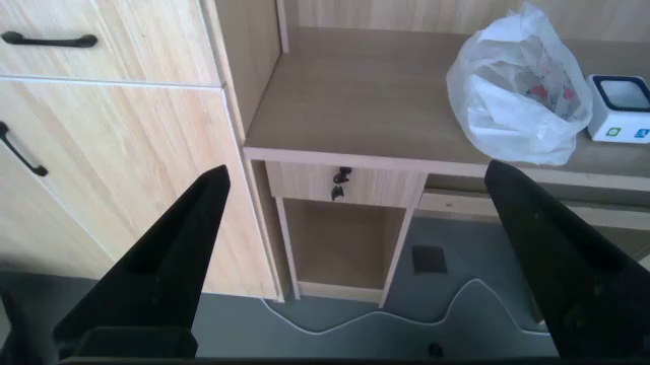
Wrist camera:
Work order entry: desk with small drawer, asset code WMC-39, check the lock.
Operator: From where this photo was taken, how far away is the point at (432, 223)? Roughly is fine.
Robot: 112 centimetres
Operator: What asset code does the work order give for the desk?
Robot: WMC-39
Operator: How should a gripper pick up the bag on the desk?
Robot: Gently, by its gathered top
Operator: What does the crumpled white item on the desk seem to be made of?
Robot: Thin plastic
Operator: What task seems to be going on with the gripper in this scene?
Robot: Unclear; the open gripper is approaching a desk
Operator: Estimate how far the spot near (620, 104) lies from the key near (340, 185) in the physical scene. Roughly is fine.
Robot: 44 centimetres
